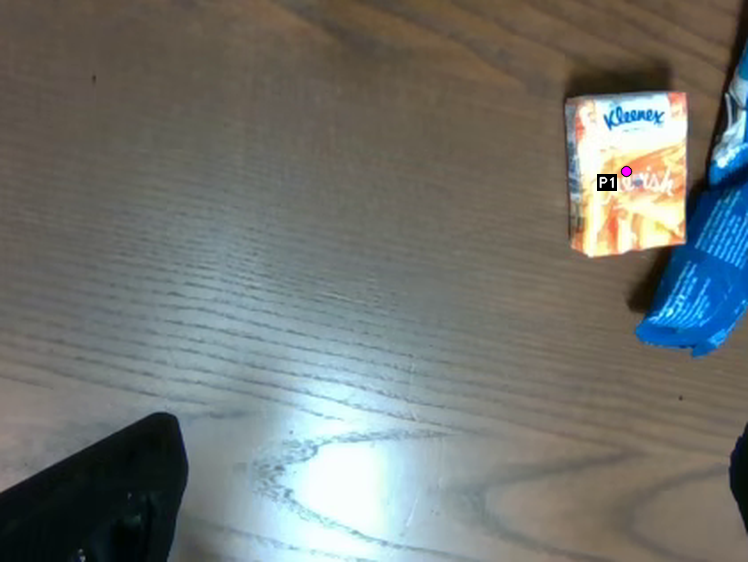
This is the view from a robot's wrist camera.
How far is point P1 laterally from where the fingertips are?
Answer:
right 78 mm
